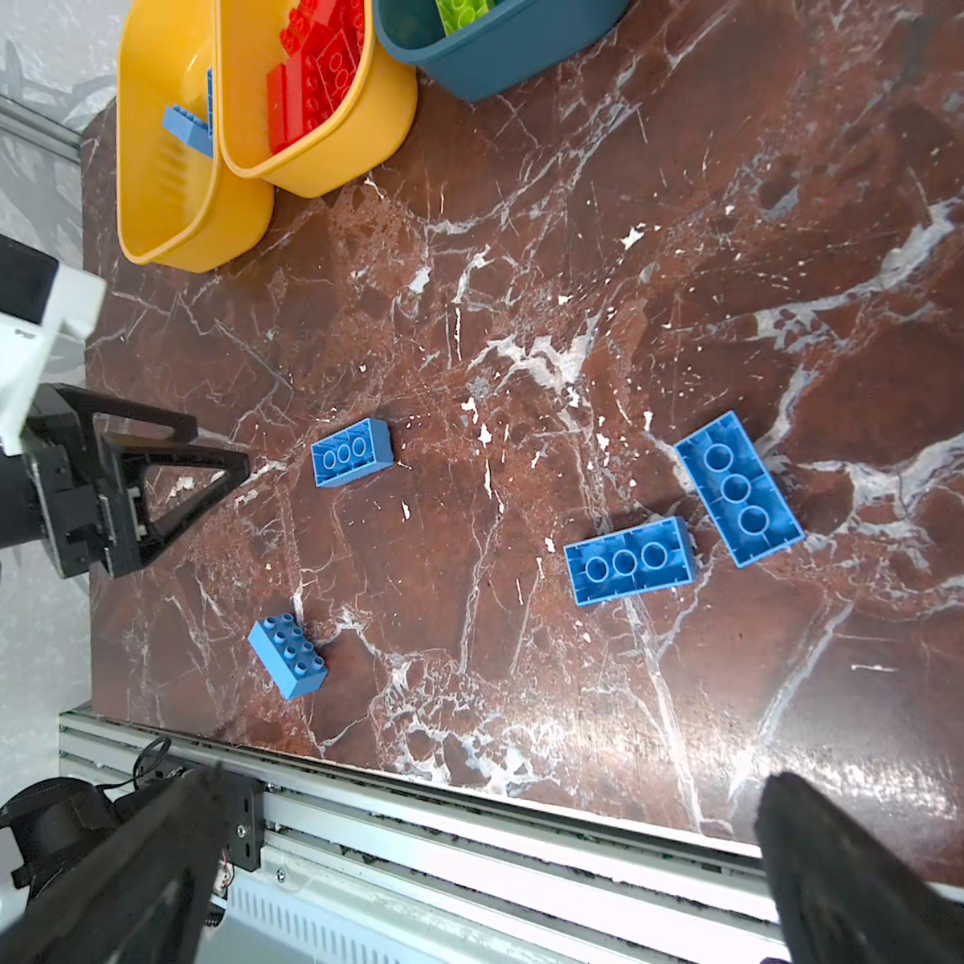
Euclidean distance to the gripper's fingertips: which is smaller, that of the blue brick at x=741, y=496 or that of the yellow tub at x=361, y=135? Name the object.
The blue brick
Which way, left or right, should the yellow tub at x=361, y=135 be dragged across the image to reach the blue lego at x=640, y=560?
Right
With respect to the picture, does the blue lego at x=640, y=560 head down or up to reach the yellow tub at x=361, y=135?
Up
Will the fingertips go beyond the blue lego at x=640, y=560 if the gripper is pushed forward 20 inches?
Yes
